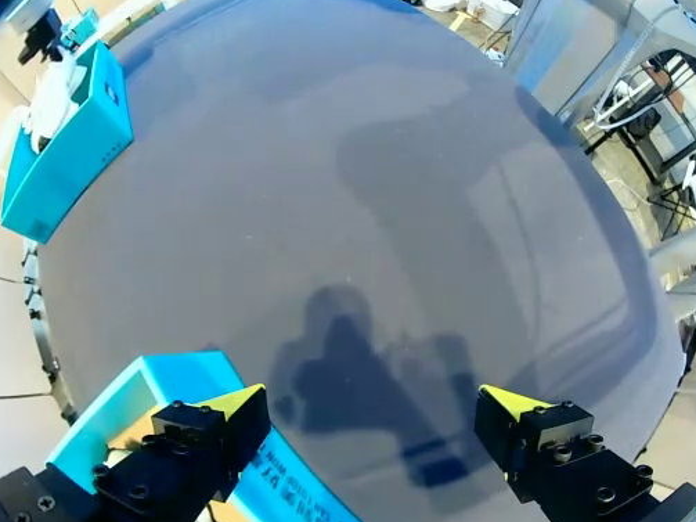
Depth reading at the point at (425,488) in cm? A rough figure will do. 26 cm
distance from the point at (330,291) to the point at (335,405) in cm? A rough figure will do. 13 cm
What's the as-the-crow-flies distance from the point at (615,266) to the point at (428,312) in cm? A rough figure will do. 34 cm
